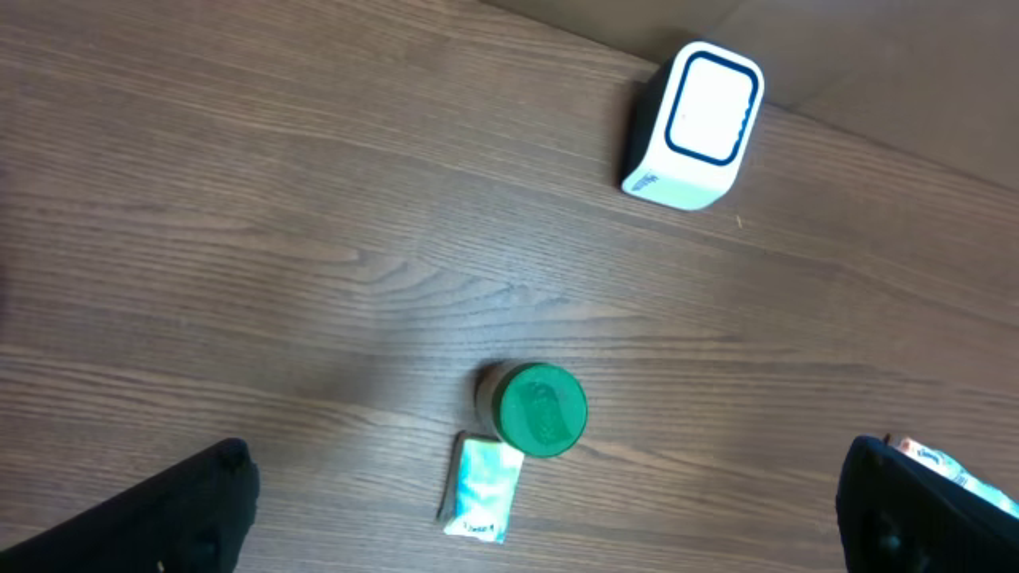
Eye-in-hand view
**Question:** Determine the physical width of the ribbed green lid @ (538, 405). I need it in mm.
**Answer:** about 68 millimeters

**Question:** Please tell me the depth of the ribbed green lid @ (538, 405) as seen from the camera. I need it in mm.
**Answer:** about 366 millimeters

